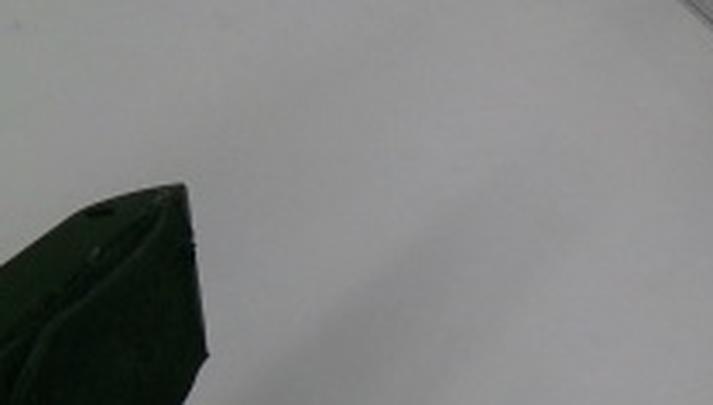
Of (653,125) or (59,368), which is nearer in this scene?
(59,368)

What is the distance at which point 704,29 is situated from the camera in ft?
1.082

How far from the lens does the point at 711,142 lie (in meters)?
0.296

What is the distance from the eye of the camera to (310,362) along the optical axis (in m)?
0.225

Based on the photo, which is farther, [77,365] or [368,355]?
[368,355]

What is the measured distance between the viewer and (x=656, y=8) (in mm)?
329

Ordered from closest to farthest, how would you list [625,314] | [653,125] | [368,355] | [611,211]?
[368,355]
[625,314]
[611,211]
[653,125]

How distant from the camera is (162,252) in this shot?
8.7cm

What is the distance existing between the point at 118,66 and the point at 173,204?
7.28 inches

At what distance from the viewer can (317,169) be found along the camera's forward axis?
0.257 meters

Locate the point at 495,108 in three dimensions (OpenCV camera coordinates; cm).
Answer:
(5.4, -3.6, 28.3)

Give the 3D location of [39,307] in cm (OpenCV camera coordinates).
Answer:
(-2.7, 0.9, 7.1)

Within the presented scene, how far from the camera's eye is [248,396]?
21.7 cm

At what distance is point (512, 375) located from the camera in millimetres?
233

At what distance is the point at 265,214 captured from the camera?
0.245m

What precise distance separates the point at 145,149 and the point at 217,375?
7.7cm

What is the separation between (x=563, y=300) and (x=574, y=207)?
38 mm

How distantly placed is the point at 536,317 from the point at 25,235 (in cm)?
15.5

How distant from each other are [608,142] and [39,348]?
0.254 metres

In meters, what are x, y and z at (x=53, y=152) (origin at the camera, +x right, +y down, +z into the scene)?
(-0.089, -0.015, 0.243)

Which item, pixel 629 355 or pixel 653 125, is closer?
pixel 629 355

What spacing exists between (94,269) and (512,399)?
17.7 centimetres

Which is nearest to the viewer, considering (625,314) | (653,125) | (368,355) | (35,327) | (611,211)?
(35,327)
